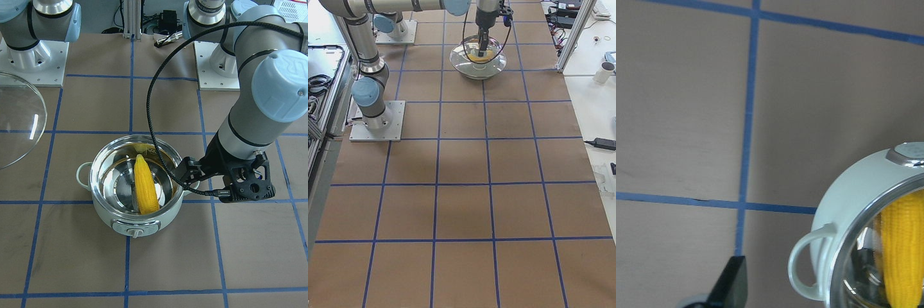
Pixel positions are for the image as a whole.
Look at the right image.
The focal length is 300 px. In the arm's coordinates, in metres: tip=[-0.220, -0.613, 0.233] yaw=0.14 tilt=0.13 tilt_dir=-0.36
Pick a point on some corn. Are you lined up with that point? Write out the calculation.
Corn: at (906, 244)
Spot straight below the gripper: (801, 170)
Gap right in the picture ≈ 0.105 m
Gap up in the picture ≈ -0.064 m
Picture right, in the arm's axes = (cos(yaw), sin(yaw)) = (cos(0.14), sin(0.14)) = (0.990, 0.140)
Picture up, in the arm's axes = (-sin(yaw), cos(yaw)) = (-0.140, 0.990)
Move = gap right × picture right + gap up × picture up = 0.105 × (0.990, 0.140) + (-0.064) × (-0.140, 0.990) = (0.113, -0.049) m
Goal = tip + move = (-0.220, -0.613) + (0.113, -0.049) = (-0.107, -0.662) m
Distance to move = √(0.113² + (-0.049)²) = 0.123 m
Lined up (within 0.02 m)? 0.123 ≥ 0.02, so no
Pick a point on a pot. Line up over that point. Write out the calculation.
Pot: at (861, 186)
Spot straight below the gripper: (801, 170)
Gap right in the picture ≈ 0.047 m
Gap up in the picture ≈ 0.009 m (as if seen from straight overhead; perspective puts the point's pixel below the landing spot)
Picture right, in the arm's axes = (cos(yaw), sin(yaw)) = (cos(0.14), sin(0.14)) = (0.990, 0.140)
Picture up, in the arm's axes = (-sin(yaw), cos(yaw)) = (-0.140, 0.990)
Move = gap right × picture right + gap up × picture up = 0.047 × (0.990, 0.140) + 0.009 × (-0.140, 0.990) = (0.045, 0.015) m
Goal = tip + move = (-0.220, -0.613) + (0.045, 0.015) = (-0.175, -0.598) m
Distance to move = √(0.045² + 0.015²) = 0.047 m
Lined up to begin with (within 0.02 m)? 0.047 ≥ 0.02, so no
